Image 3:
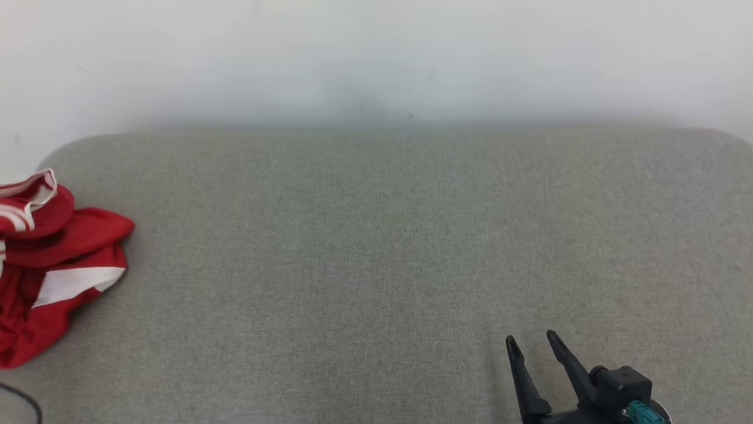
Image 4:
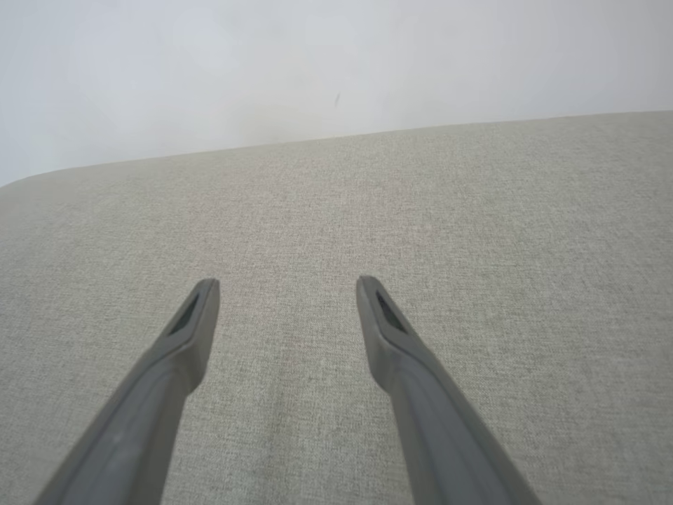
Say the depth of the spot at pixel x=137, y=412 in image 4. The spot at pixel x=137, y=412 in image 4 is at a depth of 6.0 cm.
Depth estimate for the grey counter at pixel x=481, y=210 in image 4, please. The grey counter at pixel x=481, y=210 in image 4 appears at a camera distance of 24.5 cm.
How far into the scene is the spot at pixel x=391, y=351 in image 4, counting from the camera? The camera sees the spot at pixel x=391, y=351 in image 4 at a depth of 8.2 cm.
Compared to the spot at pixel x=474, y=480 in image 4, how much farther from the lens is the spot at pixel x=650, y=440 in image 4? Behind the spot at pixel x=474, y=480 in image 4, at a greater camera distance, sits the spot at pixel x=650, y=440 in image 4, by 7.9 cm.
